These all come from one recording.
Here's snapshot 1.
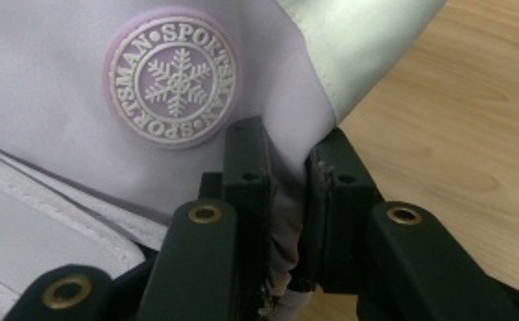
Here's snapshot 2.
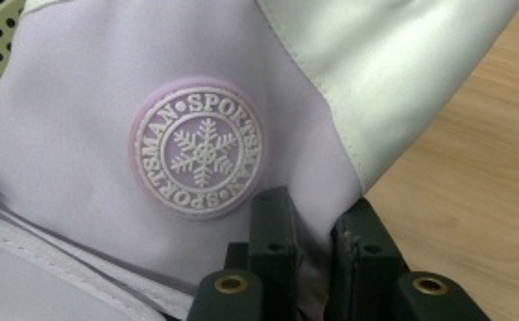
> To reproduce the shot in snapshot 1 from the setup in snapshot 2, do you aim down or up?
down
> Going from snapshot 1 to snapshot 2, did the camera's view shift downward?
no
